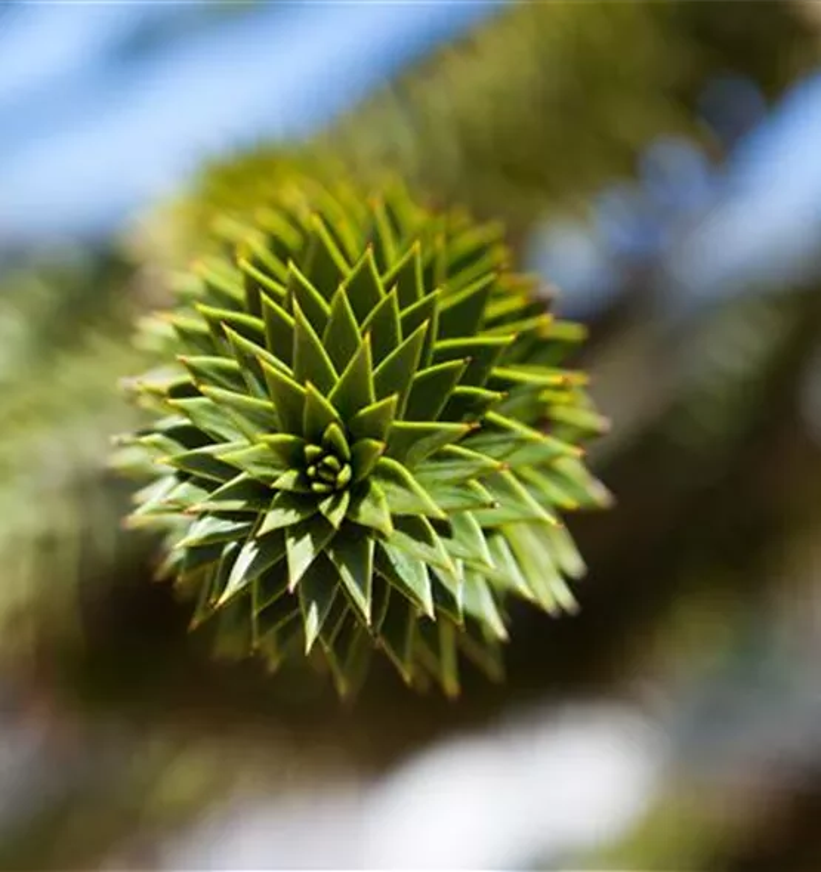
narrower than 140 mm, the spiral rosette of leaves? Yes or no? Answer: Yes
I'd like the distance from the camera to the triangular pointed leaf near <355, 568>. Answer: The depth is 334 mm.
